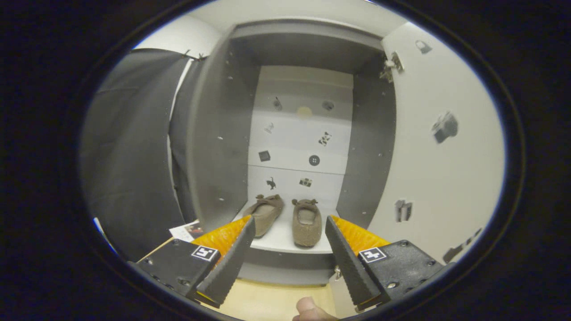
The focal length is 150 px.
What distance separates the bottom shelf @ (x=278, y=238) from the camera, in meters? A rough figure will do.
0.35 m
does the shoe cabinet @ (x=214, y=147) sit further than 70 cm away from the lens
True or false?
False
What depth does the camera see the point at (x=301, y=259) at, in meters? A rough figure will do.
0.44 m
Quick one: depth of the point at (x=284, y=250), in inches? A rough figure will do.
12 in
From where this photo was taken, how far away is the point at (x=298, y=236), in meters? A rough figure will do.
0.32 m
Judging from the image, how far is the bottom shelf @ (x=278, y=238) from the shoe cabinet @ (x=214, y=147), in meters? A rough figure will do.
0.30 m
